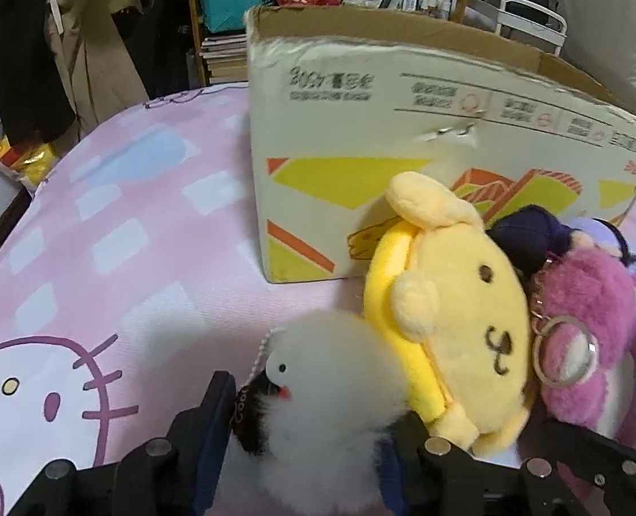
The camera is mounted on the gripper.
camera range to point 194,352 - 14.4 centimetres
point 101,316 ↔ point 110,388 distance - 4.3 centimetres
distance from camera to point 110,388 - 13.0 centimetres
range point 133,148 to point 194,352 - 21.7 centimetres
